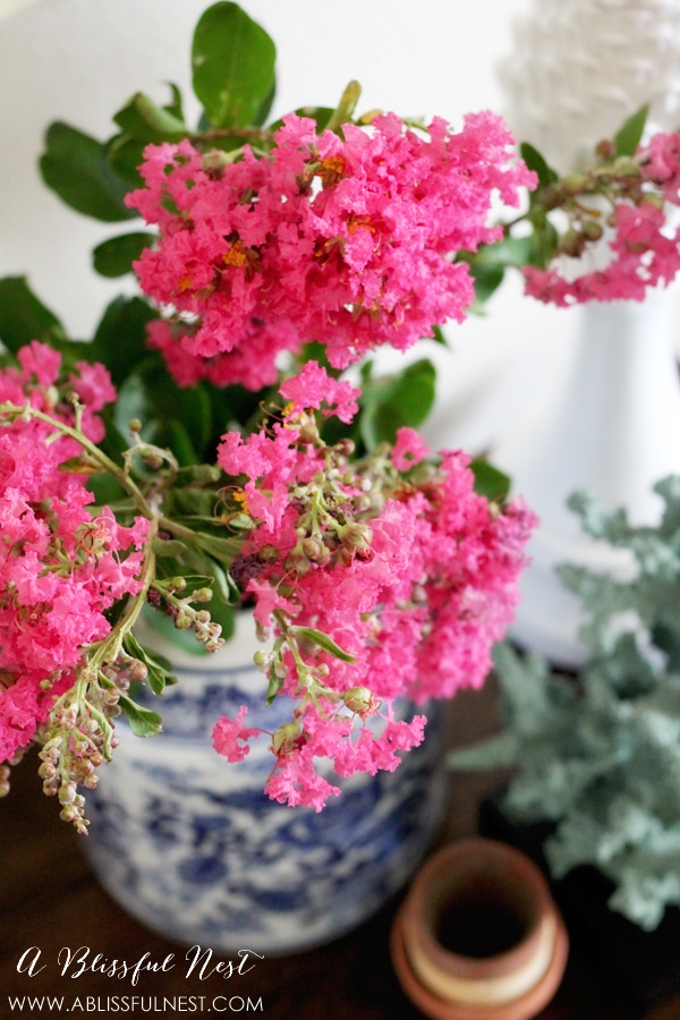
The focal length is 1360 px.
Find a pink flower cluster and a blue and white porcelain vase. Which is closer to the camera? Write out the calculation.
Pink flower cluster: at (364, 587), depth ≈ 45.0 cm
Blue and white porcelain vase: at (241, 836), depth ≈ 61.5 cm
Comparison: 45.0 < 61.5
Closer: pink flower cluster
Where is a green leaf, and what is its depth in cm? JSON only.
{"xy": [83, 175], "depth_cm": 62.5}
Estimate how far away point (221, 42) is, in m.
0.559
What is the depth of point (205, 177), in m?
0.486
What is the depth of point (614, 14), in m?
0.619
